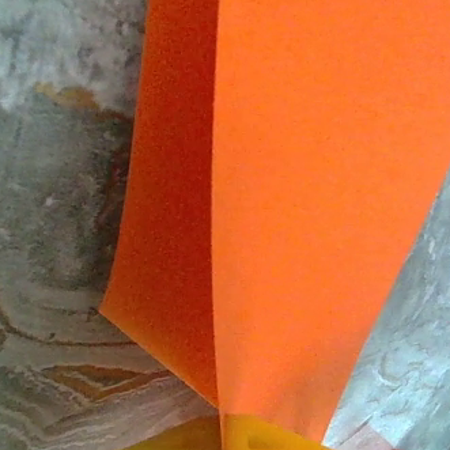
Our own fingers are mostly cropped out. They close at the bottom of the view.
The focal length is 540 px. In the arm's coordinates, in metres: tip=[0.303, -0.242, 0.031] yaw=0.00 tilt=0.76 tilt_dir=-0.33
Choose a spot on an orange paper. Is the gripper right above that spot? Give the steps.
Orange paper: pixel (322, 53)
Spot straight below the gripper: (157, 381)
Offset right in the image ~ 0.034 m
Offset up in the image ~ 0.056 m
Image right, in the arm's axes = (cos(yaw), sin(yaw)) = (cos(0.00), sin(0.00)) = (1.000, 0.000)
Image up, in the arm's axes = (-sin(yaw), cos(yaw)) = (0.000, 1.000)
Move = offset right * image right + offset up * image up = 0.034 * (1.000, 0.000) + 0.056 * (0.000, 1.000) = (0.034, 0.056) m
Goal = tip + move = (0.303, -0.242) + (0.034, 0.056) = (0.337, -0.186) m
Distance to move = sqrt(0.034**2 + 0.056**2) = 0.066 m
Lined up (within 0.02 m)? 0.066 >= 0.02, so no
